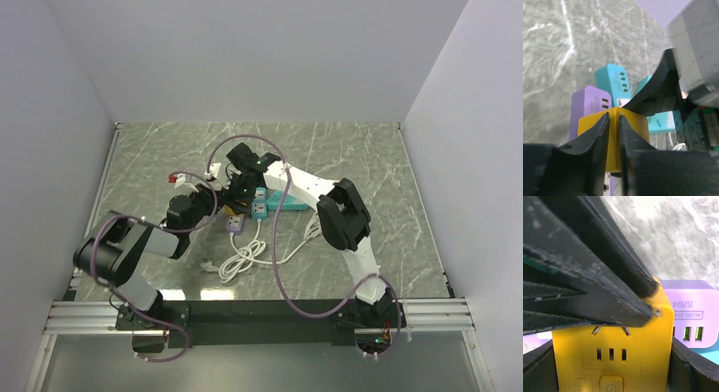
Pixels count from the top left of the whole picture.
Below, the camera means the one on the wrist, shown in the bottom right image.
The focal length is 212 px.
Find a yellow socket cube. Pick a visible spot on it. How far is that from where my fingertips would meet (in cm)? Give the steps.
Where the fingertips would meet: at (615, 334), depth ≈ 14.9 cm
Yellow socket cube: at (612, 341), depth ≈ 10.3 cm
Forward = object depth - fingertip depth = 10.3 - 14.9 = -4.6 cm
Right of the fingertips ≈ 0.1 cm
Down from the fingertips ≈ -0.2 cm
Distance = √(forward² + right² + down²) = √((-4.6)² + 0.1² + (-0.2)²) = 4.6 cm
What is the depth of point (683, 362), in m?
0.087
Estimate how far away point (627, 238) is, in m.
0.172
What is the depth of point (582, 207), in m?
0.060
